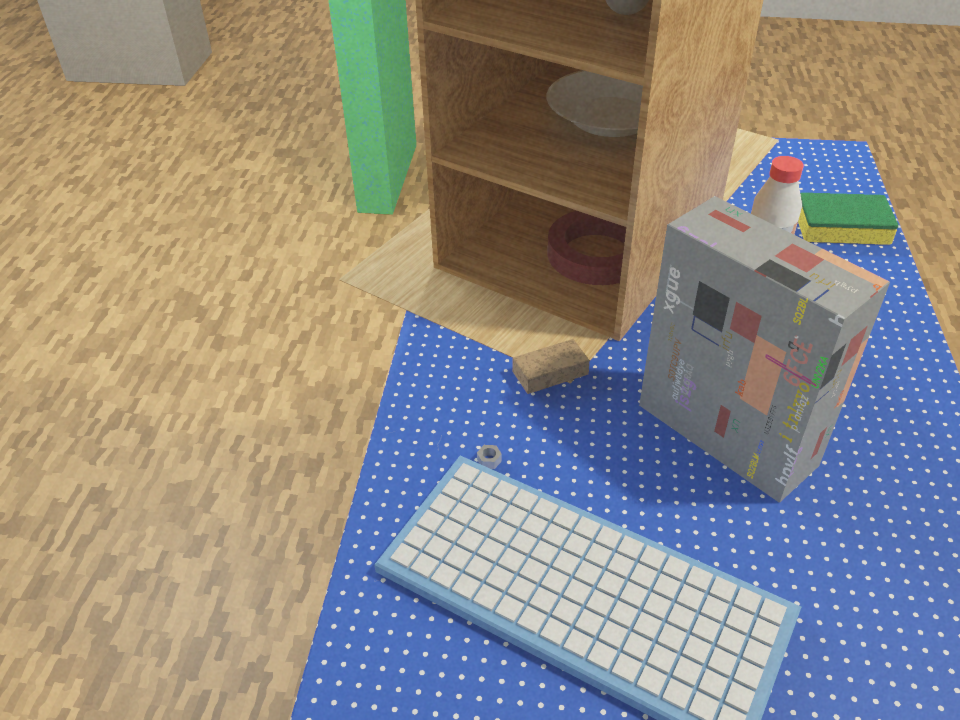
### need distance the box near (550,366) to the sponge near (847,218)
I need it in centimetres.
approximately 42.2 centimeters

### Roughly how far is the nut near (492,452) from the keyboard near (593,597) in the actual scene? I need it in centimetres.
approximately 17.3 centimeters

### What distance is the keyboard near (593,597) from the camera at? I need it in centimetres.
approximately 65.8 centimeters

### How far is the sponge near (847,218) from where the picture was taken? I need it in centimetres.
approximately 99.5 centimeters

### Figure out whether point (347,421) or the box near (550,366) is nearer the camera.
the box near (550,366)

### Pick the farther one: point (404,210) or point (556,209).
point (404,210)

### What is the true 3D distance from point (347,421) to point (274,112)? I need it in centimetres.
approximately 163.2 centimeters

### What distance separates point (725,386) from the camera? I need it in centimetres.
approximately 72.1 centimeters

